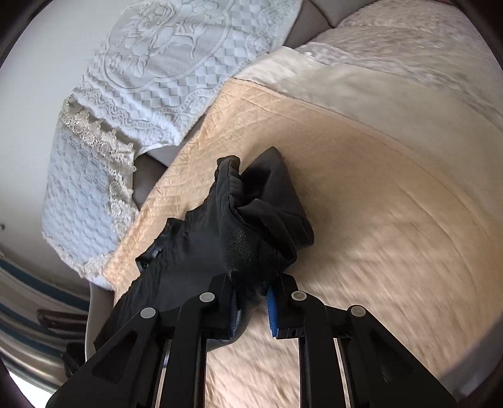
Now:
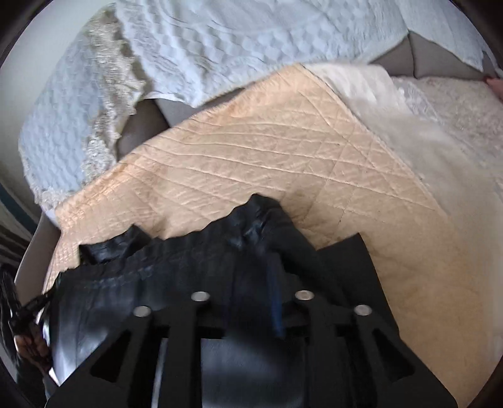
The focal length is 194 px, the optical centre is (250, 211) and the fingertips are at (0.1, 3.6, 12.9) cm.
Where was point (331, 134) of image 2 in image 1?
[271, 117]
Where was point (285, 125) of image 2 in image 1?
[241, 126]
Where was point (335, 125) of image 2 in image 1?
[272, 108]
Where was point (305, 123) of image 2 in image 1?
[253, 118]
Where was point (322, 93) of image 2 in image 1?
[255, 91]
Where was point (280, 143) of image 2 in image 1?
[242, 140]
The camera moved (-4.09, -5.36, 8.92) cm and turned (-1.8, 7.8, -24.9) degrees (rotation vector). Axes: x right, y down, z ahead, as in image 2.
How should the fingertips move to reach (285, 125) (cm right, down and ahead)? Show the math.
In image 1: (241, 126)
Lens distortion: small
Corrected for the turn = (241, 126) rotated by (1.8, -7.8, 24.9) degrees = (254, 117)
Shift in x = 254 - 285 = -31 px
Pixels from centre = 254 - 250 = 4 px
Depth = (focal length * move right - pixels from centre * move ahead) / shift = (194 * (-4.09) - 4 * 8.92) / (-31) = (-793.46 - 35.68) / (-31) = -829.14 / (-31) = 26.7 cm
Right of the camera: about 5.3 cm
Down from the camera: about -13.0 cm
Offset = (right, down, depth) - fingertips = (5.3, -13.0, 26.7) - (0.1, 3.6, 12.9) = (5.2, -16.6, 13.8) cm
Is that point where the fingertips would close? no
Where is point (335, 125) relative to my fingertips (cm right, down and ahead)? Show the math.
In image 1: (272, 108)
Lens distortion: too large to triangulate
Estimated depth: about 22.2 cm
Right of the camera: about 11.3 cm
Down from the camera: about -11.5 cm
Offset = (right, down, depth) - fingertips = (11.3, -11.5, 22.2) - (0.1, 3.6, 12.9) = (11.2, -15.1, 9.3) cm
Is that point where the fingertips would close? no
